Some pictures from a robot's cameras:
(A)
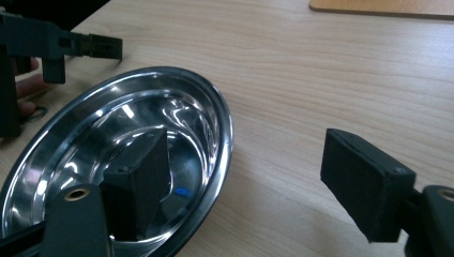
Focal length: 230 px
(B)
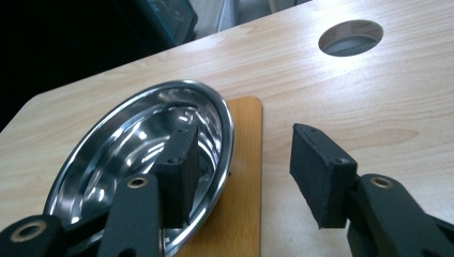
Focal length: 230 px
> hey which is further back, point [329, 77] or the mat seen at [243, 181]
Point [329, 77] is further.
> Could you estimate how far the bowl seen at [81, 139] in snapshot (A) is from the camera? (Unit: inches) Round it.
About 7in.
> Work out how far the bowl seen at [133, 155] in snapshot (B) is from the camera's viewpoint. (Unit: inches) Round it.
8in or so.
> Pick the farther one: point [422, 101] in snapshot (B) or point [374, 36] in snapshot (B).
Point [374, 36] in snapshot (B) is deeper.
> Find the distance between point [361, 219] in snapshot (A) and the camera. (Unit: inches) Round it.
About 3in.
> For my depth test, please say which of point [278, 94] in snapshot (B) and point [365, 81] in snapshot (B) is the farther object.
Point [278, 94] in snapshot (B) is farther.
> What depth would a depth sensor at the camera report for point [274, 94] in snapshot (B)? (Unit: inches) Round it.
It's about 8in away.
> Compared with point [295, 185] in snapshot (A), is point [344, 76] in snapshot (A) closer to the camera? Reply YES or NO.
NO
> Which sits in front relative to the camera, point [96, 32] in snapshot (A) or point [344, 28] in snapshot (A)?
That's point [344, 28] in snapshot (A).
